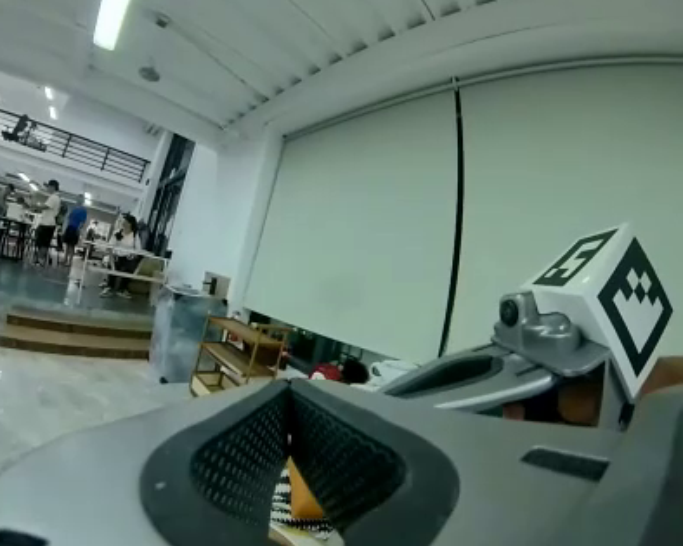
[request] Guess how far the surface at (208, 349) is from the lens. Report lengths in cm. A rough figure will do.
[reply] About 175 cm from the camera.
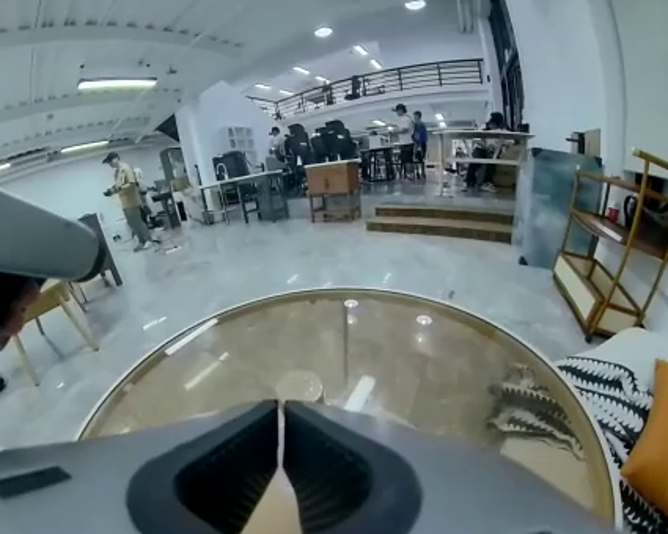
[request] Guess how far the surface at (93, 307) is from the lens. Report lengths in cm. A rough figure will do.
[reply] About 131 cm from the camera.
